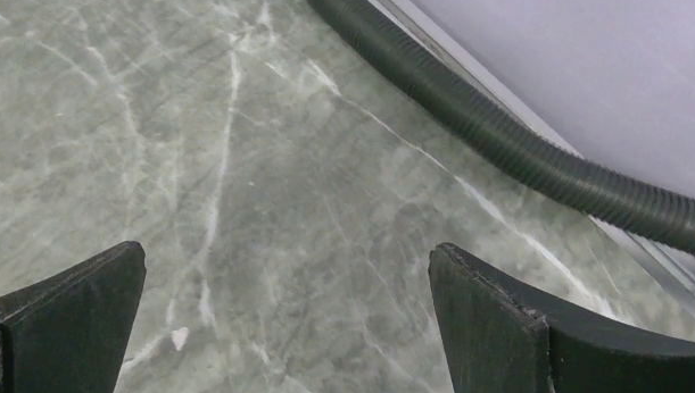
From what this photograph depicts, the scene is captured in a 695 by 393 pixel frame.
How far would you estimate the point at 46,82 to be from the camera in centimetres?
27.1

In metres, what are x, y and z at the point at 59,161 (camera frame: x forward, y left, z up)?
(0.247, 0.152, 0.018)

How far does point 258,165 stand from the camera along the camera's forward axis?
0.840 ft

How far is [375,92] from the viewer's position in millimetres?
285

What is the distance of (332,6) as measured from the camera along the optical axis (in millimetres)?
289

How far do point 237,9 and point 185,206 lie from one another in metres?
0.14

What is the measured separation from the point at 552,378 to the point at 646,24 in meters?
0.22

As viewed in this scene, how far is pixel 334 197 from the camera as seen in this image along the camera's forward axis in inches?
9.87

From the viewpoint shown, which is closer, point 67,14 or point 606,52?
point 606,52

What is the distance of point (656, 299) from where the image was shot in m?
0.24

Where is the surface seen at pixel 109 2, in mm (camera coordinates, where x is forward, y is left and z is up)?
(305, 154, 126)

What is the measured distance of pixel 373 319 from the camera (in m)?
0.22

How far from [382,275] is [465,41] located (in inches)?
7.37

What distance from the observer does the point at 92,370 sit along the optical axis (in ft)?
0.36

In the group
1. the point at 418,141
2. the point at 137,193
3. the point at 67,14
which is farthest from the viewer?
the point at 67,14

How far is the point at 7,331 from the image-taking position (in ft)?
0.25

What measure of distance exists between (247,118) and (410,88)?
90 mm

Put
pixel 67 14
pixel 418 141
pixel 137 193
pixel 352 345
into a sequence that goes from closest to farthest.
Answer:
pixel 352 345, pixel 137 193, pixel 418 141, pixel 67 14

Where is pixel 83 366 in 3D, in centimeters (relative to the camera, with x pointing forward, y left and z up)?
(10.5, 5.9, -3.8)

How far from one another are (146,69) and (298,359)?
0.19 meters

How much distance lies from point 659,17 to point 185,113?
0.770 ft

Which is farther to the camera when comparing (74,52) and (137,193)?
(74,52)

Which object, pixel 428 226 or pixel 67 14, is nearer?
pixel 428 226
